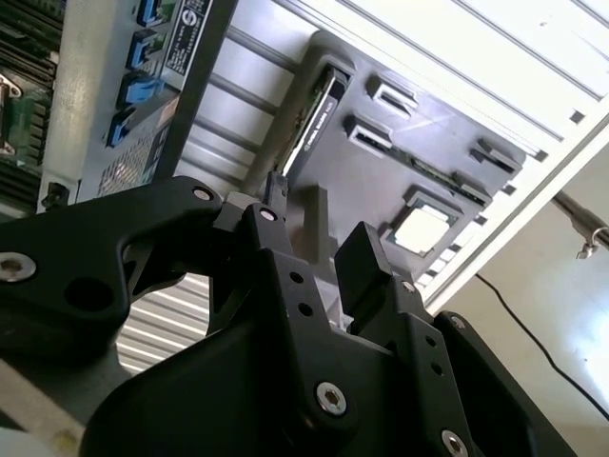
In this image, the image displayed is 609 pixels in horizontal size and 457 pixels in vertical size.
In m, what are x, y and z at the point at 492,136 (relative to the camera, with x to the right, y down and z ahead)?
(0.165, -0.080, 0.327)

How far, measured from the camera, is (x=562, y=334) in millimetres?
1737

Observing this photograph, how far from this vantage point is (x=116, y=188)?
0.243 meters

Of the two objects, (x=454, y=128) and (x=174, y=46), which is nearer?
(x=174, y=46)

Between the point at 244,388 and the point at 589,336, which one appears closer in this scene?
the point at 244,388

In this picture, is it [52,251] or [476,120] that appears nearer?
[52,251]

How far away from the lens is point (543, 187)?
359mm

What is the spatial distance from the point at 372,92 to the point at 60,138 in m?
0.220

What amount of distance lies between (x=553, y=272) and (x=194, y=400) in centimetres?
181.7

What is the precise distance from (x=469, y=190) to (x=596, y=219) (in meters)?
0.292

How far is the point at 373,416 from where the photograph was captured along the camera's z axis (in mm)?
71

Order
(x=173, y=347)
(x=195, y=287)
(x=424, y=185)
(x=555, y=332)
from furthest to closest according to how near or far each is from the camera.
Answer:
(x=555, y=332)
(x=173, y=347)
(x=195, y=287)
(x=424, y=185)

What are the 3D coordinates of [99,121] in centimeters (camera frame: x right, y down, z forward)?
(-9.1, -4.7, 16.6)

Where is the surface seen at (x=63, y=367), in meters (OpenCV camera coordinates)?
(-0.040, 0.023, 0.062)

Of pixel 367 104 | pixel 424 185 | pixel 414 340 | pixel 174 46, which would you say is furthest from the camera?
pixel 424 185

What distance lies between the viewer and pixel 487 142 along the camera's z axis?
32.3 centimetres

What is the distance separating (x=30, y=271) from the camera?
62 millimetres

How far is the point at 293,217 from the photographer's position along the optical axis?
375 mm

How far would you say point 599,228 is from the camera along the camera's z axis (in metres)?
0.481

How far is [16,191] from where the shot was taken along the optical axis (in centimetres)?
34.8

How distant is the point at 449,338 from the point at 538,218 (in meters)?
1.525

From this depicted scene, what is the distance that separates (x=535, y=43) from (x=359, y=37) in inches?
5.44
